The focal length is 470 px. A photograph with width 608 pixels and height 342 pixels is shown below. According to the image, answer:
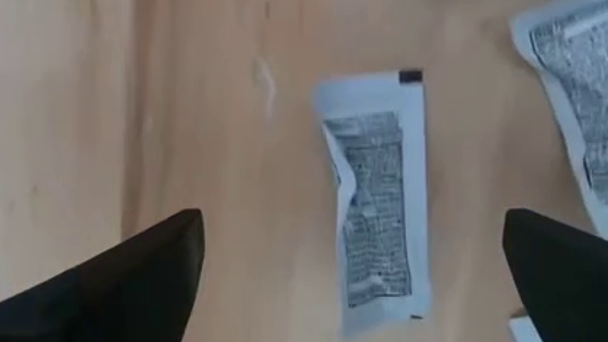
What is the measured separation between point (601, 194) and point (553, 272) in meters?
0.036

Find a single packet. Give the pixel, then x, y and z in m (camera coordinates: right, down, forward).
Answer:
[374, 203], at (0.018, 0.008, 0.120)

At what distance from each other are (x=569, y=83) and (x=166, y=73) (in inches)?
3.81

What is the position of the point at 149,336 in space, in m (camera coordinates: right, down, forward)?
(-0.026, 0.028, 0.082)

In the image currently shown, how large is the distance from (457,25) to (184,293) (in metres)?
0.085

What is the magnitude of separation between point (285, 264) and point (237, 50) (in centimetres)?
5.6

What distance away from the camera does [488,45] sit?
0.361 feet

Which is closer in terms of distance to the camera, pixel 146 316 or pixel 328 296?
pixel 146 316

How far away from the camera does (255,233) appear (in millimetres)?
124

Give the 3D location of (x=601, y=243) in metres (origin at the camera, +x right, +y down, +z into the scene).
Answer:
(0.054, 0.013, 0.085)

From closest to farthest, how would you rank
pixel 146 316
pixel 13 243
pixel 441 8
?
pixel 146 316
pixel 441 8
pixel 13 243

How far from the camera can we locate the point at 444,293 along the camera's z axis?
0.126m

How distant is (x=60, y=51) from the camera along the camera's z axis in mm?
115

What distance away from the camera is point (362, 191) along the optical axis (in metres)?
0.119

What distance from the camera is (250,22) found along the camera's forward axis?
0.364 ft

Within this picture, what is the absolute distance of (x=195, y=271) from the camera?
0.103m

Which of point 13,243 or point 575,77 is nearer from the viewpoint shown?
point 575,77

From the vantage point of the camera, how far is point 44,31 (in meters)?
0.114
